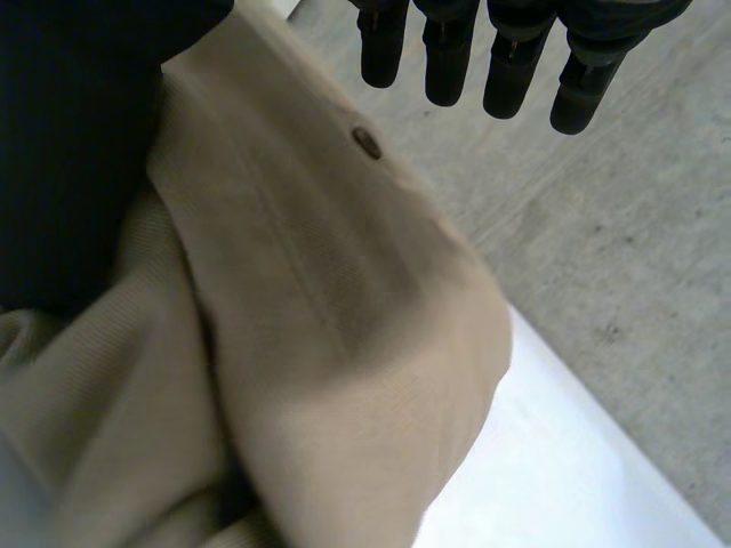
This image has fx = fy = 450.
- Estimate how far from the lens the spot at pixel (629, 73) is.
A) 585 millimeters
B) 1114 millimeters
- A
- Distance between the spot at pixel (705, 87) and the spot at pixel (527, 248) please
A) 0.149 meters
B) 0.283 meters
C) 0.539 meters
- B
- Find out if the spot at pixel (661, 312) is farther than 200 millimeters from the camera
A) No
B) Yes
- B
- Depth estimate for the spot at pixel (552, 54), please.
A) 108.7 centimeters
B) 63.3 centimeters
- B
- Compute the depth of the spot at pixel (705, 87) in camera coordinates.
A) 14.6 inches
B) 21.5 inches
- B
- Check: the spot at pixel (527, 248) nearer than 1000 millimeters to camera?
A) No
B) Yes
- B
